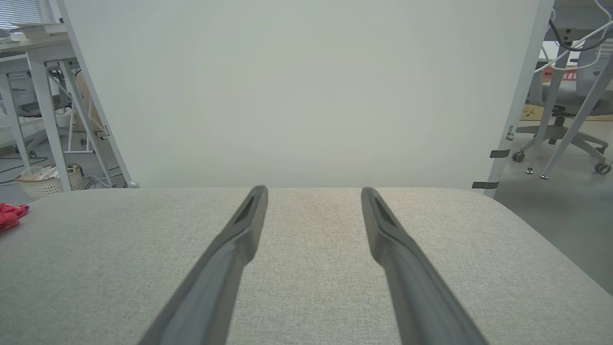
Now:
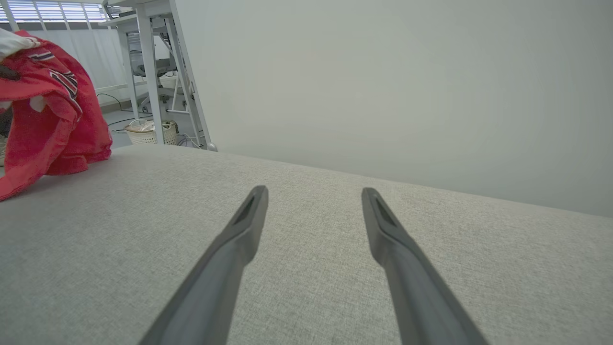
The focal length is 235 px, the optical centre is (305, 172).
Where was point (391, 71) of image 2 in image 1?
[281, 109]
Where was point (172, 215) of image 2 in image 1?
[128, 239]
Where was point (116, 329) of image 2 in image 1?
[114, 308]
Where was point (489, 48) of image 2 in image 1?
[337, 92]
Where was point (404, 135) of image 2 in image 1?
[299, 152]
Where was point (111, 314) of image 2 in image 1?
[106, 302]
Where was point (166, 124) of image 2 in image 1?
[69, 168]
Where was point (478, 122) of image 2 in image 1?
[342, 139]
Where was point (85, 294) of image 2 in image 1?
[78, 299]
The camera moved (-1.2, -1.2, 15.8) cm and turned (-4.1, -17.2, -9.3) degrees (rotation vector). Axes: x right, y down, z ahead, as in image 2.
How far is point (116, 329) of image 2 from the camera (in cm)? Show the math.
In image 1: (114, 308)
Lens distortion: too large to triangulate
Depth ≈ 16.5 cm
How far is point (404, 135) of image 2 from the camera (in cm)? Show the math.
In image 1: (299, 152)
Lens distortion: small
Without the rotation = (299, 152) rotated by (4.1, 17.2, 9.3) degrees = (376, 139)
Parallax in x = 376 − 404 = -28 px
Pixels from centre = 376 − 305 = 71 px
Depth = (focal length × move right − pixels from centre × move ahead) / parallax = (235 × (-1.2) − 71 × 15.8) / (-28) = (-282 − 1121.8) / (-28) = -1403.8 / (-28) = 50.1 cm
